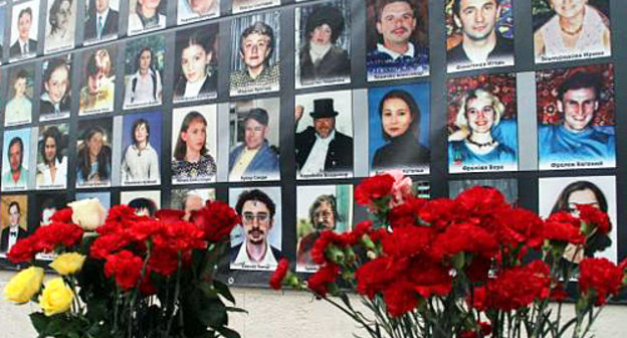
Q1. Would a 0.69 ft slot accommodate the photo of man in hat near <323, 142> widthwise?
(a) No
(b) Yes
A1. (b)

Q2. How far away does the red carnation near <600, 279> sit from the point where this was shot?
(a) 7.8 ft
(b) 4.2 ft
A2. (b)

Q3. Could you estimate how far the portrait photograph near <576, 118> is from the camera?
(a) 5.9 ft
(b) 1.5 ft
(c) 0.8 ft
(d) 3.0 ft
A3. (a)

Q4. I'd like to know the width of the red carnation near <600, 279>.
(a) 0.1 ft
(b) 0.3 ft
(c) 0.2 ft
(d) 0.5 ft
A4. (c)

